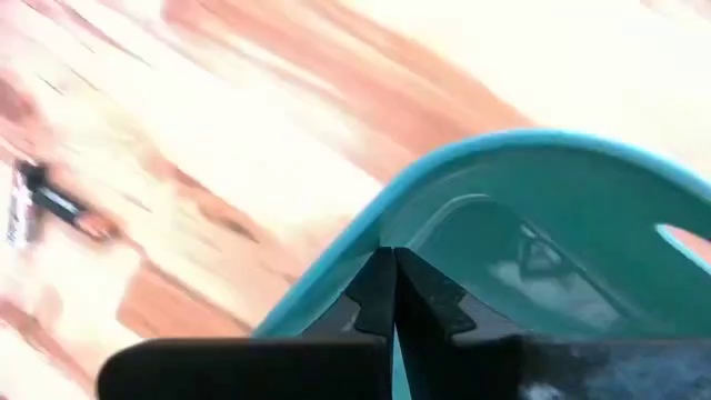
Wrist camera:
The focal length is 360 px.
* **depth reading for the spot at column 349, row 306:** 3 in.
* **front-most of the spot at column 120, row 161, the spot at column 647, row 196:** The spot at column 647, row 196.
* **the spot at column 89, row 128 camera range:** 7 in.
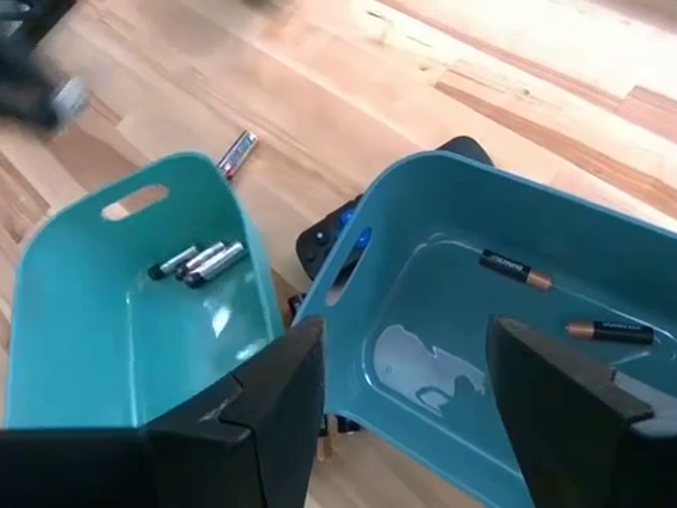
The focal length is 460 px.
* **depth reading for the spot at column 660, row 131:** 11 in.
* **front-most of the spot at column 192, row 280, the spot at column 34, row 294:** The spot at column 34, row 294.
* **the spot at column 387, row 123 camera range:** 13 in.
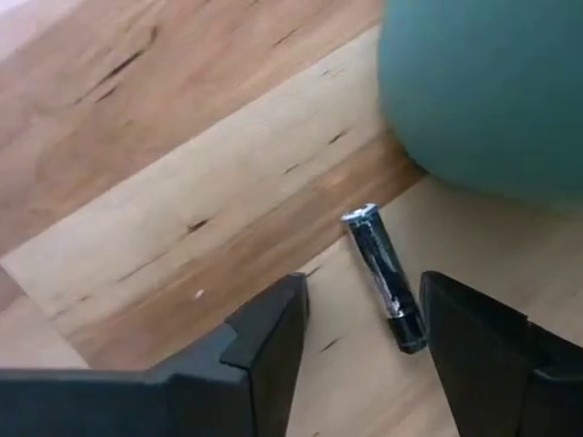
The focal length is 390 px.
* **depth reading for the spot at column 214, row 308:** 4 in.
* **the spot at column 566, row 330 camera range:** 4 in.
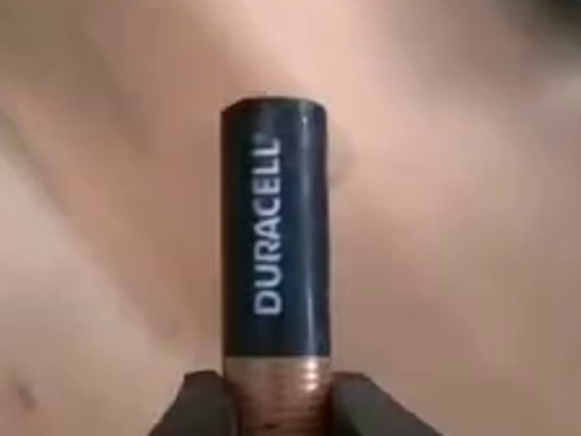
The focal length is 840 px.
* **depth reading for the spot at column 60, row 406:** 5 in.
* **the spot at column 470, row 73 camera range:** 6 in.
